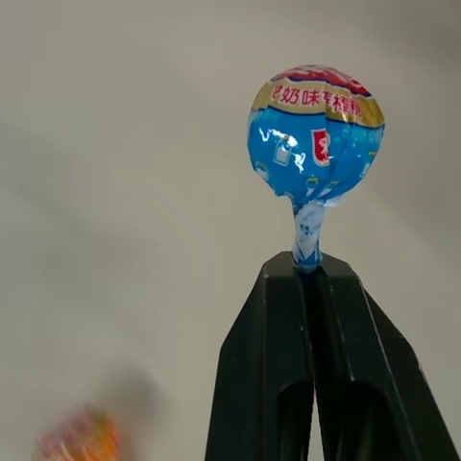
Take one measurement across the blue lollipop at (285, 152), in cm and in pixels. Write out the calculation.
Actual size ≈ 2.7 cm
Edge pixels: (247, 133), (352, 187)
Size in the image = √((352 − 247)² + (187 − 133)²) = 118 px
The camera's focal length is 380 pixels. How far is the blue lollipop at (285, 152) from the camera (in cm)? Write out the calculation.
Distance from the camera = focal length × actual size / size in the image = 380 × 2.7 / 118 = 8.7 cm
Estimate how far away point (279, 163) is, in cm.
8.2
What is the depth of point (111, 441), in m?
0.163
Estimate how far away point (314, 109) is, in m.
0.081
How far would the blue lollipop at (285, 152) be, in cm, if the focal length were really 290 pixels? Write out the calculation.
Distance from the camera = focal length × actual size / size in the image = 290 × 2.7 / 118 = 6.6 cm
